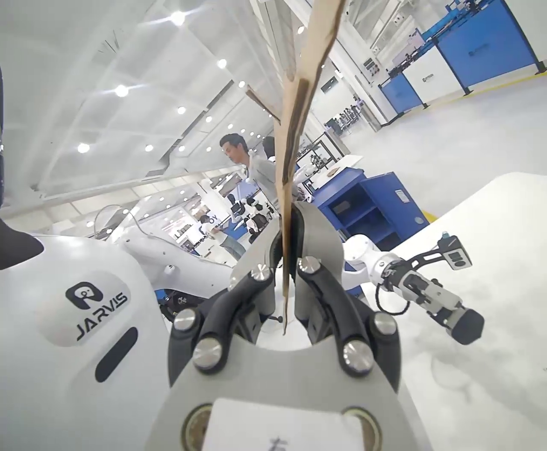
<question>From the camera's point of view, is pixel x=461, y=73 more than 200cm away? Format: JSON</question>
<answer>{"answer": true}</answer>
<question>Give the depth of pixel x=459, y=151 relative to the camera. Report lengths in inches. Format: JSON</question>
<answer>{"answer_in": 91.5}</answer>
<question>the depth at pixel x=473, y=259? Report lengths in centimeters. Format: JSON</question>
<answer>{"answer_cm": 49.1}</answer>
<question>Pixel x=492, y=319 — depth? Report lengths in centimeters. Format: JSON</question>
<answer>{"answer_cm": 36.5}</answer>
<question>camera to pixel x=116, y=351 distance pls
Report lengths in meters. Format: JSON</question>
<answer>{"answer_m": 0.213}</answer>
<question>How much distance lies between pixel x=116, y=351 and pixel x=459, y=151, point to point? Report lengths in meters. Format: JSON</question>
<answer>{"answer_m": 3.178}</answer>
